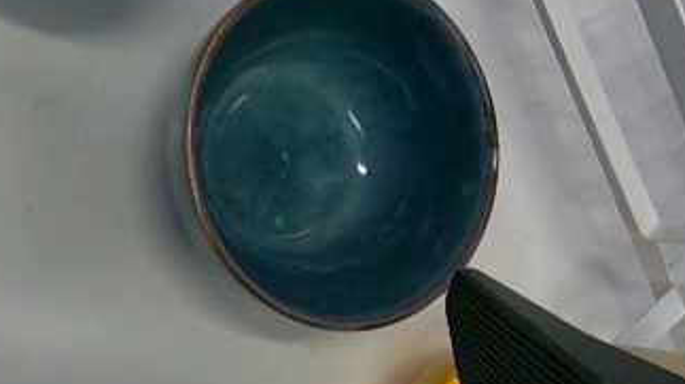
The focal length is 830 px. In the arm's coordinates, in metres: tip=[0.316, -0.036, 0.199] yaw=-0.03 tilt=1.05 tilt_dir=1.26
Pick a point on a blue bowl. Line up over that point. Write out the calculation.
Blue bowl: at (338, 115)
Going straight down, the gripper lands at: (4, 272)
Error right in the picture ≈ 0.145 m
Error up in the picture ≈ 0.073 m
Picture right, in the arm's axes = (cos(yaw), sin(yaw)) = (cos(-0.03), sin(-0.03)) = (1.000, -0.030)
Picture up, in the arm's axes = (-sin(yaw), cos(yaw)) = (0.030, 1.000)
Move = error right × picture right + error up × picture up = 0.145 × (1.000, -0.030) + 0.073 × (0.030, 1.000) = (0.147, 0.069) m
Target = tip + move = (0.316, -0.036) + (0.147, 0.069) = (0.463, 0.033) m
Distance to move = √(0.147² + 0.069²) = 0.162 m
Lined up to begin with (within 0.02 m)? 0.162 ≥ 0.02, so no
